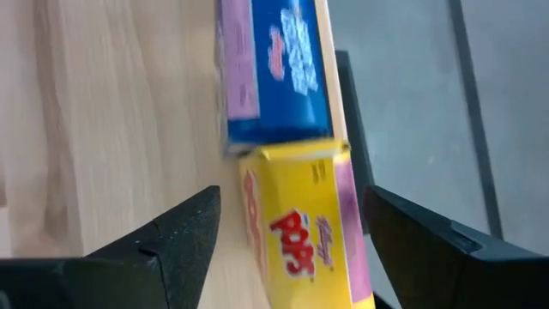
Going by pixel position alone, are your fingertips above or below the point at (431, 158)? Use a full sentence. The fingertips appear below the point at (431, 158) in the shot.
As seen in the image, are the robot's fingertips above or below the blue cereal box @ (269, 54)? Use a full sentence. In the image, the robot's fingertips are below the blue cereal box @ (269, 54).
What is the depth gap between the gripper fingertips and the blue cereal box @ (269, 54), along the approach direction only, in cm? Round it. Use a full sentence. Moving straight along its axis, the tool tip reaches the level of the blue cereal box @ (269, 54) after 2 centimetres.
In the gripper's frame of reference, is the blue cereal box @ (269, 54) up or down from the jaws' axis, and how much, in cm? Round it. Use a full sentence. The gripper's vertical error to the blue cereal box @ (269, 54), expressed in its own frame, is 5 centimetres up.
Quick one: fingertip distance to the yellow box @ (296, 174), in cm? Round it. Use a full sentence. Measured from the fingertips, the yellow box @ (296, 174) is 1 centimetre away.
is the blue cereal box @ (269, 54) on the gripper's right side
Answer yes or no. No.
